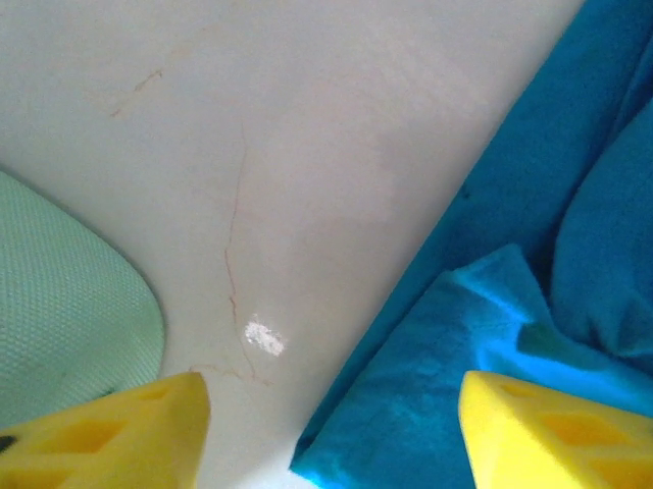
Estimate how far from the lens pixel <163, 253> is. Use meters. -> 0.141 m
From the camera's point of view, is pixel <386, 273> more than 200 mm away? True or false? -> False
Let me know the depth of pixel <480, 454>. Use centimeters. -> 8.4 cm
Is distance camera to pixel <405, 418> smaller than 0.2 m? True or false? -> True
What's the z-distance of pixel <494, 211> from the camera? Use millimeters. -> 113 mm
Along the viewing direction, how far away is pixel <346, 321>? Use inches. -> 5.2 in
